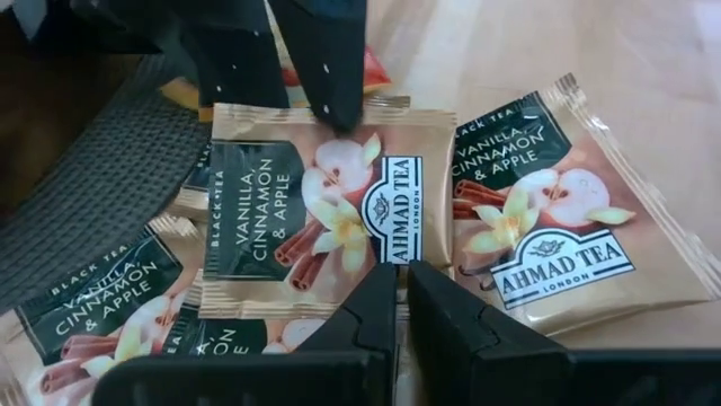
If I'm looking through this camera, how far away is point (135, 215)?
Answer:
0.121m or so.
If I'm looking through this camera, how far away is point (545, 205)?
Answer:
0.102m or so.
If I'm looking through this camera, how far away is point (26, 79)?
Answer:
0.144m or so.
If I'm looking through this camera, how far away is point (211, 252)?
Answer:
0.104m or so.
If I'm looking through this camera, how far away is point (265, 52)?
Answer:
0.117m or so.
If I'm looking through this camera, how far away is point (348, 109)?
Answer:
0.107m or so.
